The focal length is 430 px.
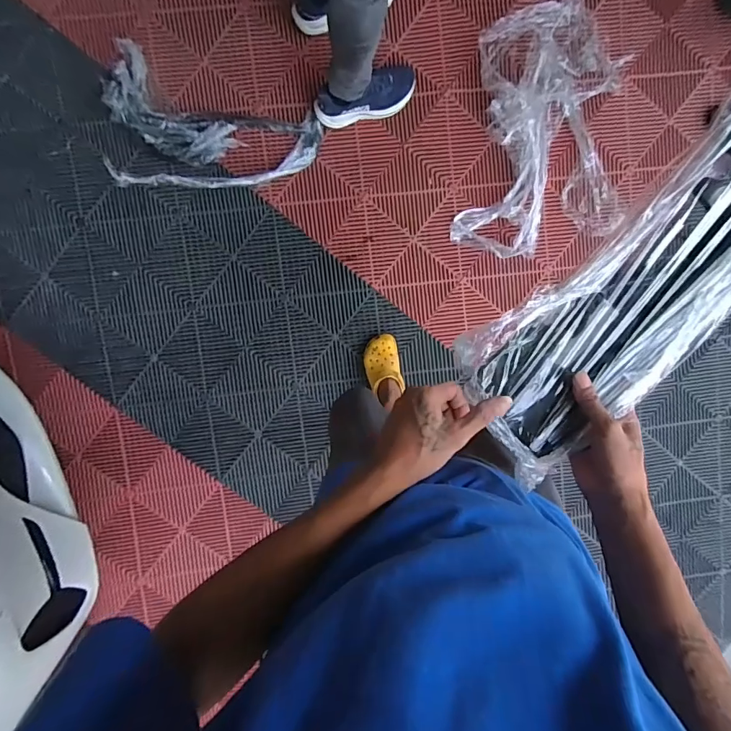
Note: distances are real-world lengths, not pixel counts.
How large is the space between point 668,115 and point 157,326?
70.27 inches

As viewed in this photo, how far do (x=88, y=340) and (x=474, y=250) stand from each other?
1.274 m

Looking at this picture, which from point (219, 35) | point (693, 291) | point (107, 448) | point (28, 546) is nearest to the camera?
point (693, 291)

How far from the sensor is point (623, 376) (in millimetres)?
449

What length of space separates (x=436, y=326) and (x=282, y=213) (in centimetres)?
60.4

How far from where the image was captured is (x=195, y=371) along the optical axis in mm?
1423

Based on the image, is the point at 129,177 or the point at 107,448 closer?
the point at 129,177

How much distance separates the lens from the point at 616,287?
45.3cm

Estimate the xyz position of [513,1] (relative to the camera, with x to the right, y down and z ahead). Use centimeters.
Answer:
(45.5, -111.4, 123.1)

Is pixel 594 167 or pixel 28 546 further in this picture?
pixel 594 167

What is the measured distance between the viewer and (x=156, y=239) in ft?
4.476

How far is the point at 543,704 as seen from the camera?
0.217 metres

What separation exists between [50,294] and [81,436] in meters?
0.472

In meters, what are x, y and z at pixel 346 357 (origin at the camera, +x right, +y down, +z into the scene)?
(-0.057, -0.030, 1.416)

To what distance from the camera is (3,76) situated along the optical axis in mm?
1306

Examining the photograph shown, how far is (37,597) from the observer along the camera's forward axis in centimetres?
107.1

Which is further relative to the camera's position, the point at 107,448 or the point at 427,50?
the point at 107,448

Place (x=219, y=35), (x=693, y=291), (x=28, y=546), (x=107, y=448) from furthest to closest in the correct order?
(x=107, y=448) → (x=219, y=35) → (x=28, y=546) → (x=693, y=291)

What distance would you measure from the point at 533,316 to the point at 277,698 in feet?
1.273

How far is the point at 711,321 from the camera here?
0.434 meters

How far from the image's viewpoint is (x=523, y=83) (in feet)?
4.011

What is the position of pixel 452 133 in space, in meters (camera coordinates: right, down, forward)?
(0.276, -0.730, 1.294)

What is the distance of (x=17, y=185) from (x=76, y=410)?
2.359 feet
